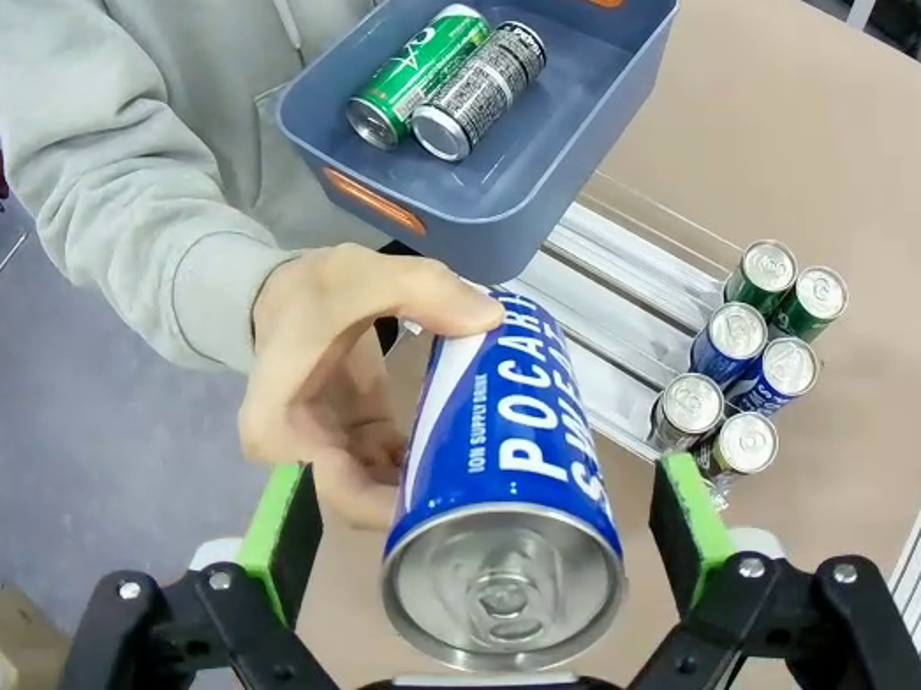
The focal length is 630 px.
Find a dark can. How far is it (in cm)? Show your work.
Location: (455, 118)
Opposite edges: (458, 69), (502, 111)
Size in pixels = √((502 - 458)² + (111 - 69)²) = 61 px
Actual size ≈ 4.6 cm
Distance = focal length × actual size / size in pixels = 630 × 4.6 / 61 = 47.5 cm
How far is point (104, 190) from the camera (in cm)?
35.2
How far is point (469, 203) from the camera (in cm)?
45.9
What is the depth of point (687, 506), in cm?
11.8
